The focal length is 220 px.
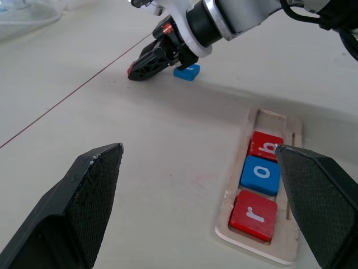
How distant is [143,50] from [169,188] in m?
0.205

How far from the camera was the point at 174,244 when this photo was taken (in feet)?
0.532

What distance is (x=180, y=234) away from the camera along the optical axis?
6.56 inches

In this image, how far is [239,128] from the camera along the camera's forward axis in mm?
251

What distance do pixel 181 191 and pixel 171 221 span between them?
0.093 ft

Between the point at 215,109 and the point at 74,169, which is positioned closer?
the point at 74,169

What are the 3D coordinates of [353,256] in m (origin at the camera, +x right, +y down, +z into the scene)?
(0.048, 0.033, 0.059)

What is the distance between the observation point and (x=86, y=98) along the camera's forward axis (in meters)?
0.277

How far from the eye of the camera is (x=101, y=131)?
0.239 meters

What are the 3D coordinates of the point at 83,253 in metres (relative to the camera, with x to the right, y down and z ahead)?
(-0.029, 0.035, 0.065)

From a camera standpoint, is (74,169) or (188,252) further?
(188,252)

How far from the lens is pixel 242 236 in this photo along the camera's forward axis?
16.2cm

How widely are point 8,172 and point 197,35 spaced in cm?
23.6

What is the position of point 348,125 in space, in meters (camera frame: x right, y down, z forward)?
(0.204, -0.013, 0.260)

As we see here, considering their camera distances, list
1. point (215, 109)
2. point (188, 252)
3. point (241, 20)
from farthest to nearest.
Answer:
point (215, 109) > point (241, 20) > point (188, 252)

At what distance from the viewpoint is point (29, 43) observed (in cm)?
37.9

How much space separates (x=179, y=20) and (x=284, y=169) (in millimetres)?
212

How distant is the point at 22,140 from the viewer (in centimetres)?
22.6

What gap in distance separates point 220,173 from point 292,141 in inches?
3.57

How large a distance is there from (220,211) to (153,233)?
56mm

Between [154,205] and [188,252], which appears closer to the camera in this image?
[188,252]

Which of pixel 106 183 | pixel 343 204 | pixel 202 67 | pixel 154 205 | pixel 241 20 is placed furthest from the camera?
pixel 202 67

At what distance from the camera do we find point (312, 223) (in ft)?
0.246
